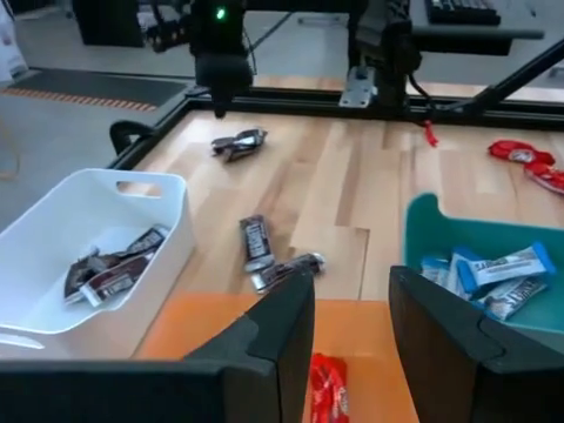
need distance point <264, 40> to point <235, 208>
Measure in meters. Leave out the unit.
3.648
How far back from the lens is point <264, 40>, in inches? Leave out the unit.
147.3
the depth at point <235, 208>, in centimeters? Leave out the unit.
49.3
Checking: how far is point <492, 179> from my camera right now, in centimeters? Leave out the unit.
49.4
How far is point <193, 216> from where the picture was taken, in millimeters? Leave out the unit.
487
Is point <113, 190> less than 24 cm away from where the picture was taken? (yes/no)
no
